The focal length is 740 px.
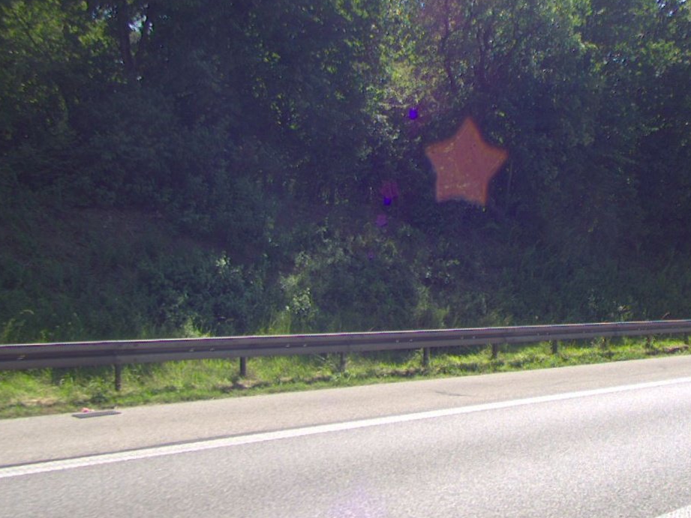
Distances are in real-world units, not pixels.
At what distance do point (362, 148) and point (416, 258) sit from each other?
13.8 ft

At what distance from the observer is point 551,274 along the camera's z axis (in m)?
24.5

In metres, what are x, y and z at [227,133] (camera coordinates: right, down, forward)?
(-3.22, -3.29, 20.58)

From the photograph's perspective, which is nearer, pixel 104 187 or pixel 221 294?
pixel 221 294

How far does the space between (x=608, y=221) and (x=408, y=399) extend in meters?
21.7

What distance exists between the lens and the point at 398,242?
2255cm

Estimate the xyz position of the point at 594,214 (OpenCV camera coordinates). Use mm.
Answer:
(9842, -1689, 29409)

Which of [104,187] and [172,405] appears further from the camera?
[104,187]

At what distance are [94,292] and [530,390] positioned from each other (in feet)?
28.9

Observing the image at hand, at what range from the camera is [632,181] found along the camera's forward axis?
98.3ft

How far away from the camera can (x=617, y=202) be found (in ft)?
100

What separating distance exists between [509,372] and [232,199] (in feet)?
31.4

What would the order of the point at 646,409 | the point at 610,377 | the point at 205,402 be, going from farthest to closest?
the point at 610,377 → the point at 205,402 → the point at 646,409

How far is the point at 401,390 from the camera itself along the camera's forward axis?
11.0m

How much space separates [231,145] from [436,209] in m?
6.99

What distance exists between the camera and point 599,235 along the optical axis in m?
29.6

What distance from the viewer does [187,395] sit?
10.2 meters

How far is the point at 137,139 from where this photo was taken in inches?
763

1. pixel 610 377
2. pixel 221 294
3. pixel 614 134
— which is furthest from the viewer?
pixel 614 134

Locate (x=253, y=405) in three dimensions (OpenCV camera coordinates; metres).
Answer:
(-1.19, 1.82, 9.52)

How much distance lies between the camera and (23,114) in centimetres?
1967

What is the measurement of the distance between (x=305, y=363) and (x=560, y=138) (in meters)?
15.2

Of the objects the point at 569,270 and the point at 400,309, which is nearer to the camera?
the point at 400,309
